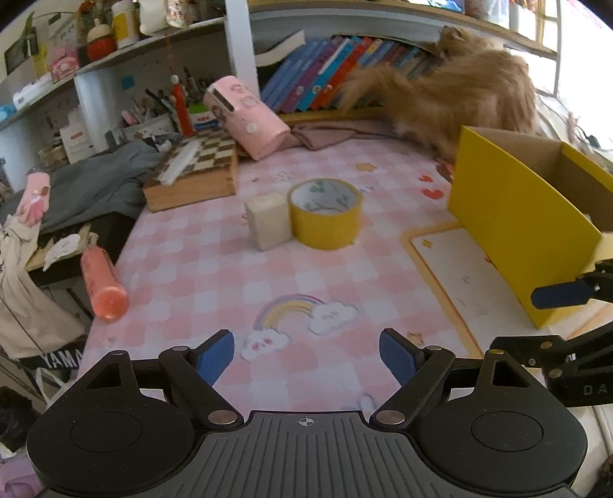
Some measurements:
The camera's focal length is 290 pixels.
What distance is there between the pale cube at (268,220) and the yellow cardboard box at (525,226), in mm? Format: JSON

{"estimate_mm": 258}

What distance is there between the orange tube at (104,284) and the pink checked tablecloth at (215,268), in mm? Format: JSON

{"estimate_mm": 124}

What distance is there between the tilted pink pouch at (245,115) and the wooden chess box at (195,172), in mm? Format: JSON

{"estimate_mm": 142}

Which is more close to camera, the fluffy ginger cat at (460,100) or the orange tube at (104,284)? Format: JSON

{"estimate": "orange tube"}

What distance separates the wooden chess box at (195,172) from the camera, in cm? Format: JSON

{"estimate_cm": 38.3}

